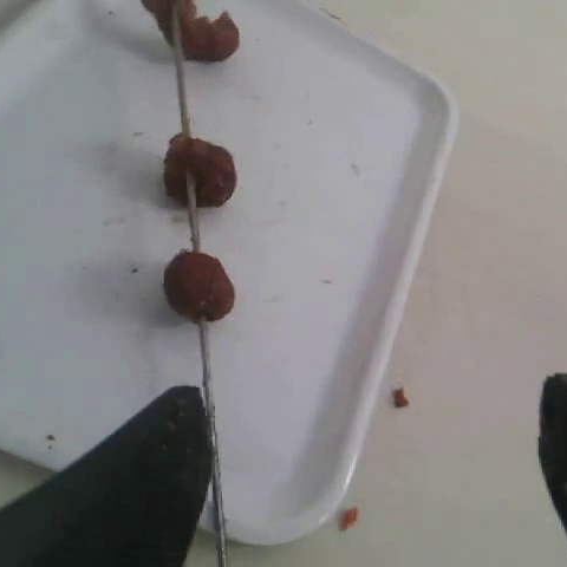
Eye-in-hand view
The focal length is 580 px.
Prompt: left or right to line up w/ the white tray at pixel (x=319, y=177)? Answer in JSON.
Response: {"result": "left"}

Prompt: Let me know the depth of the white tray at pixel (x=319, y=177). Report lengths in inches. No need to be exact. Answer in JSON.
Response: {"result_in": 11}

